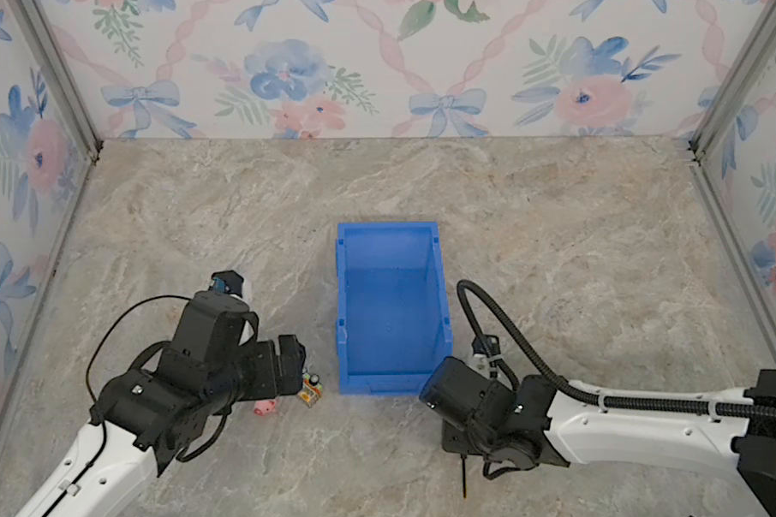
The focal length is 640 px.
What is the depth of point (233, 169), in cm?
118.8
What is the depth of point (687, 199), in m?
1.138
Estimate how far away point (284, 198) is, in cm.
114.2
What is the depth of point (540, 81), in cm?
115.2
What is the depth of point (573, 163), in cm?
119.9
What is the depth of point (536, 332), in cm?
98.1
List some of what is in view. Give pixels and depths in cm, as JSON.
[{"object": "small colourful cube toy", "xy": [311, 391], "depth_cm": 89.3}, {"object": "blue plastic bin", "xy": [393, 322], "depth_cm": 99.6}]
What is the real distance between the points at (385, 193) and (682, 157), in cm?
57.7
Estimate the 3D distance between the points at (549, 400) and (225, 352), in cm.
31.7
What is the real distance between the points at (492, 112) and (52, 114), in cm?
80.3
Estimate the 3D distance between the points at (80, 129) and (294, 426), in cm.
70.1
